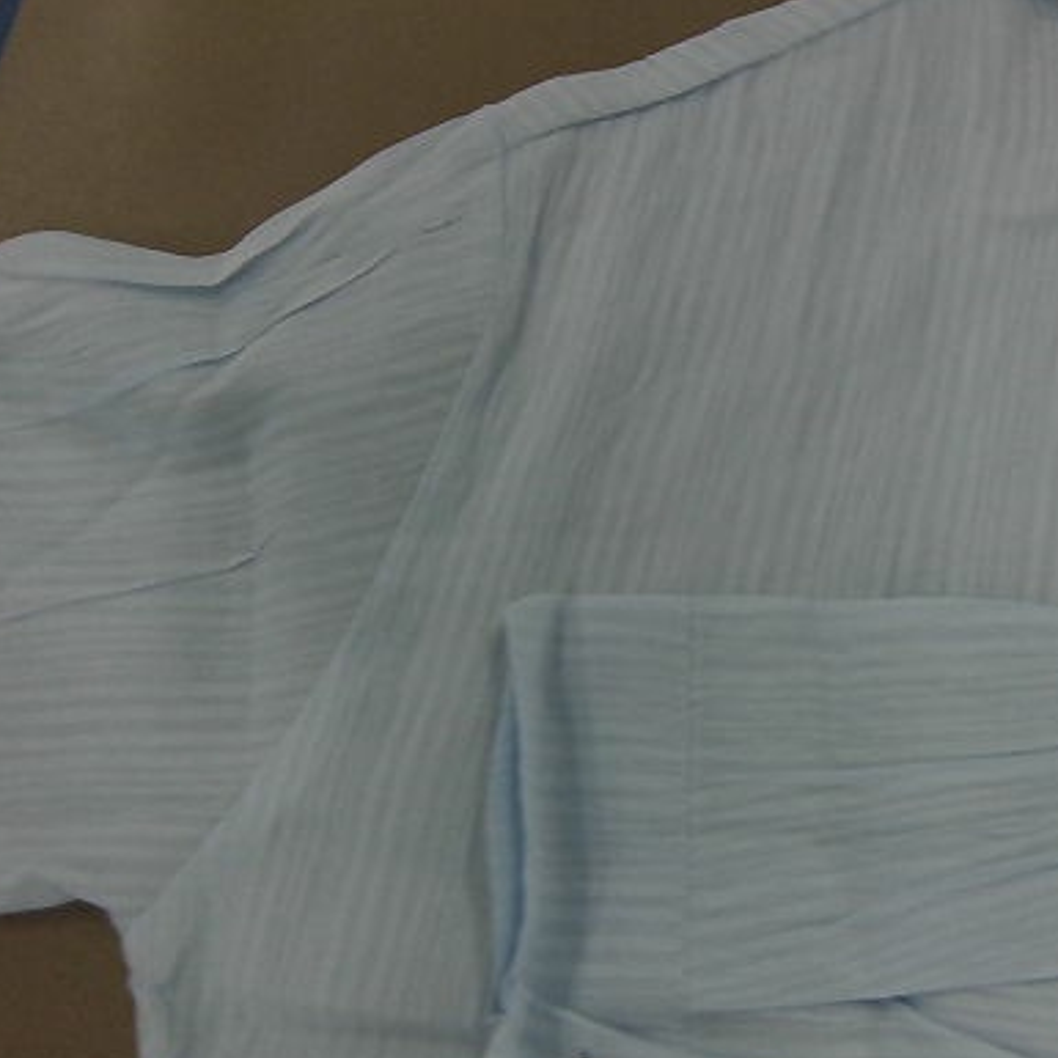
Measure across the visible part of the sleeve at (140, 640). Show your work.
True size ~ 17.2 cm
Opposite edges: (140, 248), (140, 908)
Size in the image = 908 - 248 = 660 px
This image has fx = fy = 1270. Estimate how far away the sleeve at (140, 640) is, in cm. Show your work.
Distance from the camera = focal length * true size / size in the image = 1270 * 17.2 / 660 = 33.1 cm
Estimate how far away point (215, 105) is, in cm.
35.7
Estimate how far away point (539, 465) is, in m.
0.309
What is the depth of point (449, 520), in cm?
31.0
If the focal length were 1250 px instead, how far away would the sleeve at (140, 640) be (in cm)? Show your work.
Distance from the camera = focal length * true size / size in the image = 1250 * 17.2 / 660 = 32.6 cm
